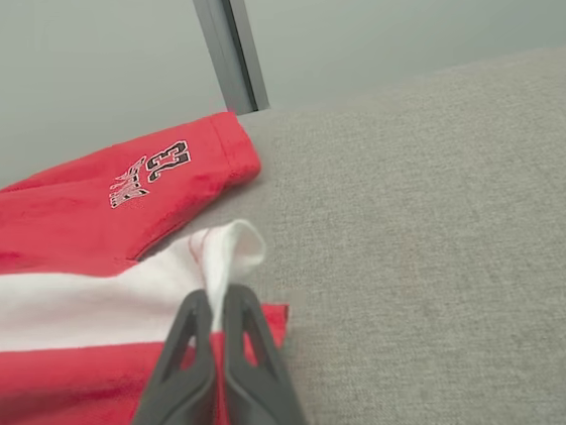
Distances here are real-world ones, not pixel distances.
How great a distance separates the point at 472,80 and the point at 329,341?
0.859ft

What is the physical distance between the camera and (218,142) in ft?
1.056

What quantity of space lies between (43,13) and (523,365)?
769mm

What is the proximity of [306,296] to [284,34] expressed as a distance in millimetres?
582

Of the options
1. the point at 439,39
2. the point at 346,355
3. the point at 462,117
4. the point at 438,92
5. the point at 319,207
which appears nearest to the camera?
the point at 346,355

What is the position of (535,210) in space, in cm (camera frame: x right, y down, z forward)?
(10.8, 0.0, 23.5)

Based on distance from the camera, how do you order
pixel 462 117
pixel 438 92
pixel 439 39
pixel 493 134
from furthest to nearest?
1. pixel 439 39
2. pixel 438 92
3. pixel 462 117
4. pixel 493 134

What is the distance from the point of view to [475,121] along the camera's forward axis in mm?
318

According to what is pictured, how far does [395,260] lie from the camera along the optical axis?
0.222 m

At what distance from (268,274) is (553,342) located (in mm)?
111

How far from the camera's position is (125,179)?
0.316m

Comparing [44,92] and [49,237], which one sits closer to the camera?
[49,237]

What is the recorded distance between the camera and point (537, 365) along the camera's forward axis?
0.171m

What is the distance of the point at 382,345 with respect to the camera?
18.7 centimetres

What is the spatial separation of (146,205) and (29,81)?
2.033 feet

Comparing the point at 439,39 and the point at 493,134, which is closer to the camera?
the point at 493,134

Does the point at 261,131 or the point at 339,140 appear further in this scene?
the point at 261,131

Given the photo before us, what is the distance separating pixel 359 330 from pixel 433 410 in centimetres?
4.0

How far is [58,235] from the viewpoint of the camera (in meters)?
0.276

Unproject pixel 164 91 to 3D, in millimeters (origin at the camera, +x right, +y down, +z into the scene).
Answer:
(-186, -188, 774)

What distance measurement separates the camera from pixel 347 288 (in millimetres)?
215

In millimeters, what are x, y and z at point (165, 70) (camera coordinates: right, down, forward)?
(-179, -215, 755)

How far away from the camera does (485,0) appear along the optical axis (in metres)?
0.693
